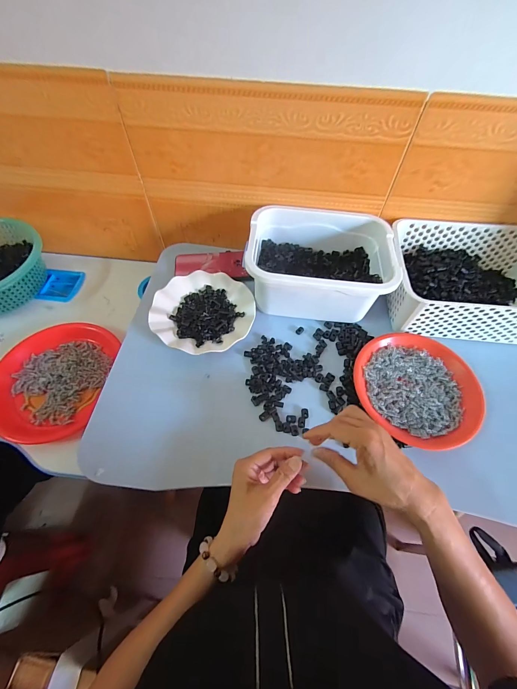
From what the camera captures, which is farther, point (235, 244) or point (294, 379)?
point (235, 244)

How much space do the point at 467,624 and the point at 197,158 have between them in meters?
0.717

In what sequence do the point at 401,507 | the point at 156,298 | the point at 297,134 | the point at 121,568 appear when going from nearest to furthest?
1. the point at 401,507
2. the point at 297,134
3. the point at 156,298
4. the point at 121,568

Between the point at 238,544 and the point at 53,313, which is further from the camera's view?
the point at 53,313

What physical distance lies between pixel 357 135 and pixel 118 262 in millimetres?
577

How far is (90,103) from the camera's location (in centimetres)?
43.7

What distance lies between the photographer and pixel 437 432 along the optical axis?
0.429 meters

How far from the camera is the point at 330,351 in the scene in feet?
1.700

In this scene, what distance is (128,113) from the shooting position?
1.469 ft

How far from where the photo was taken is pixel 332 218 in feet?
1.801

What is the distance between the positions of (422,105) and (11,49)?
1253 millimetres

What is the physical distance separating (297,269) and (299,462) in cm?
36.4

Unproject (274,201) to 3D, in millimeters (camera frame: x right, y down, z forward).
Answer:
(30, -268, 547)

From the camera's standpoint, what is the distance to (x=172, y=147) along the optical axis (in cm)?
48.1

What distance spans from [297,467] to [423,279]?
41.1cm

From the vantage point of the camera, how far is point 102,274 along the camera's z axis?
0.680 m

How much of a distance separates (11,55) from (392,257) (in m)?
1.322

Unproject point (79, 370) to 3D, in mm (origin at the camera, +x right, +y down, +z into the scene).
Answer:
(-330, 47, 537)

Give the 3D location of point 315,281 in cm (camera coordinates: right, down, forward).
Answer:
(9.3, -10.2, 47.1)

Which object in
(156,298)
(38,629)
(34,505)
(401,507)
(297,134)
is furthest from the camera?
(34,505)

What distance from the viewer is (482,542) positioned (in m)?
0.677

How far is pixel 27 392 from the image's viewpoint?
516 millimetres

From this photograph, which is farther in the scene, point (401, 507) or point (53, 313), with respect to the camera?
point (53, 313)
